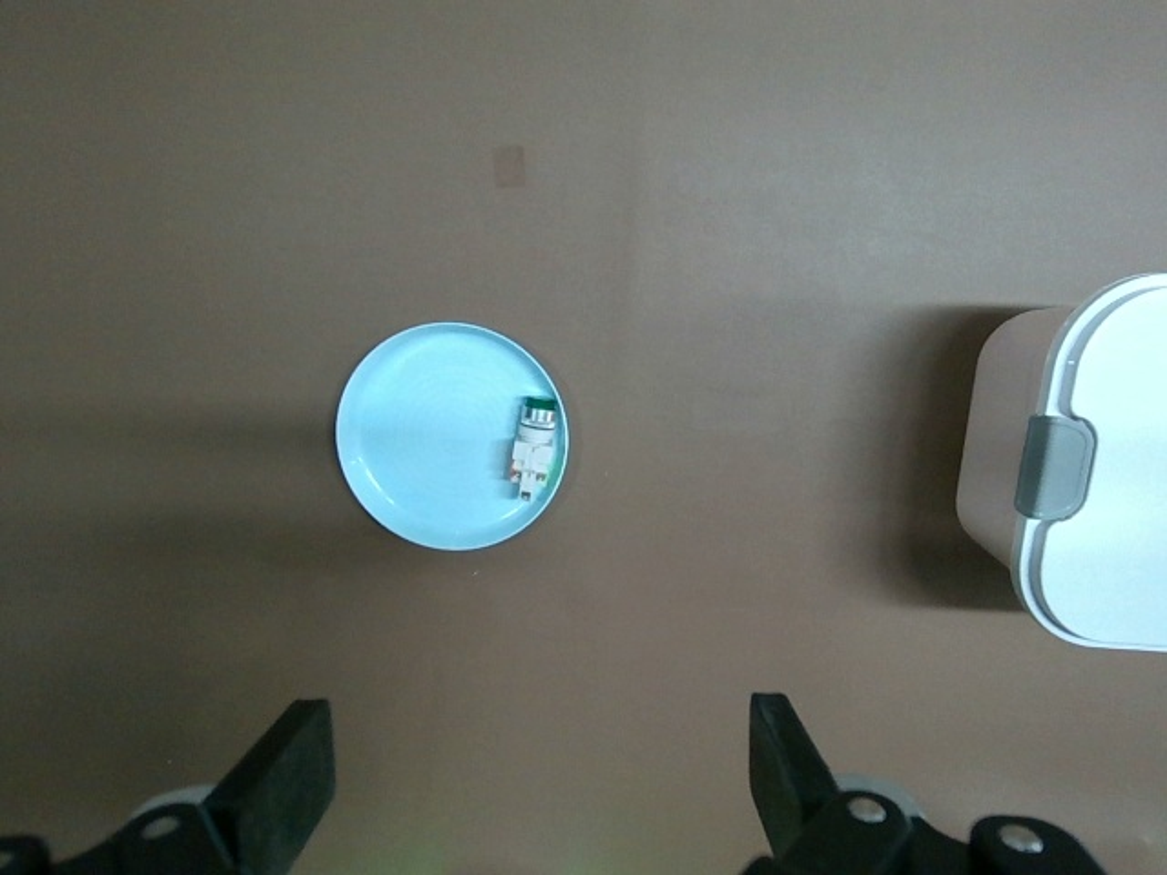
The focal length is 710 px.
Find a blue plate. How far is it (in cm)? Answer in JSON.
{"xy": [427, 418], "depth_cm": 57.3}
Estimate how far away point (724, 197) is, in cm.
54.3
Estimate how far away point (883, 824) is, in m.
0.100
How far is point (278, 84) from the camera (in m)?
0.526
